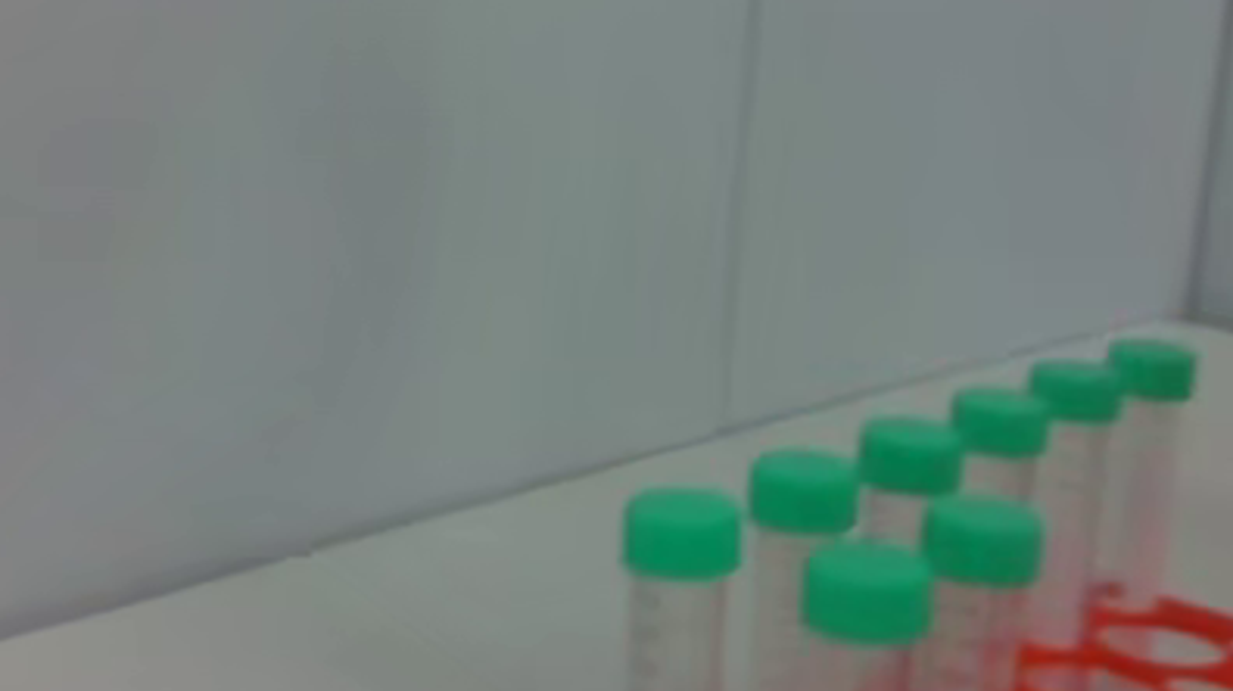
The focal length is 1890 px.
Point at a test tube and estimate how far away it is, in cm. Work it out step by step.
Pixel: (1156, 371)
Edges: (1147, 608), (1154, 341)
Size in the image = sqrt((1154 - 1147)^2 + (608 - 341)^2) = 267 px
True size: about 6.7 cm
Depth = focal length * true size / size in the image = 1890 * 6.7 / 267 = 47.4 cm
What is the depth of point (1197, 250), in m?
1.008
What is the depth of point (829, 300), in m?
0.803
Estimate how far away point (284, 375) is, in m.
0.613
